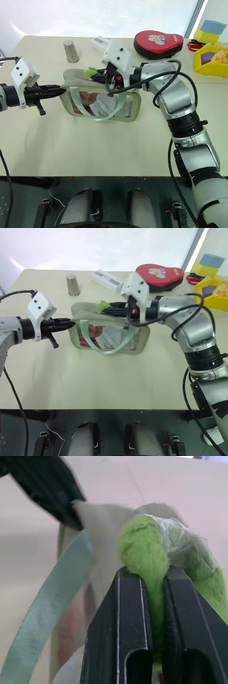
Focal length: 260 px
How far does point column 138, row 530 sit from point column 166, row 570? Report lengths in m.

0.018

Give the 3D distance separating point column 137, row 615 and point column 140, row 528. Report lengths in m.

0.036

Which is nearest the camera out of point column 195, row 543 and point column 166, row 570?

point column 166, row 570

What is the depth value of point column 172, row 543? Report lengths in m.

0.098

For this image, determine the depth of point column 138, row 530. Report lengths in m.

0.089

